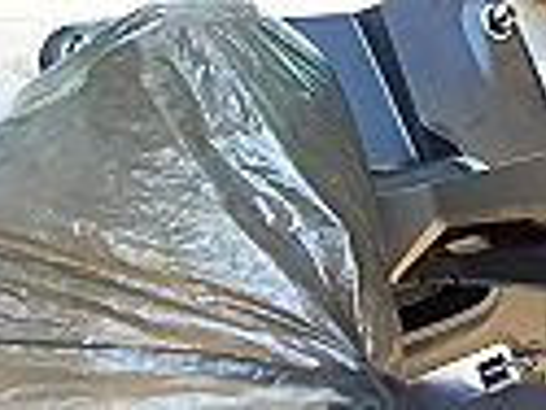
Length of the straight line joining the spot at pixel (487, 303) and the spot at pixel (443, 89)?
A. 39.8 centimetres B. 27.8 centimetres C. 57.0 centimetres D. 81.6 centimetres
B
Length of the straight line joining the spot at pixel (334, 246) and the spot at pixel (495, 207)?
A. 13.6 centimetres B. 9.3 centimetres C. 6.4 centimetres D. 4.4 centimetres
A
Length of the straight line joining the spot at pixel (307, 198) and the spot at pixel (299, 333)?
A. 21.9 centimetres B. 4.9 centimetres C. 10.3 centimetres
B
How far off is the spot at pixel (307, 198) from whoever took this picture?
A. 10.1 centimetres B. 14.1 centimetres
B
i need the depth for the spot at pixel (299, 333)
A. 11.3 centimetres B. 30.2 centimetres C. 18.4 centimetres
A
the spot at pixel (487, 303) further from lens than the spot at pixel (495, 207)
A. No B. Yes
B
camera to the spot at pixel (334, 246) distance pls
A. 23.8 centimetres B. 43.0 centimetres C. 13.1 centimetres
C
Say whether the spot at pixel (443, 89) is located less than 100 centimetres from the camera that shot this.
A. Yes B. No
A
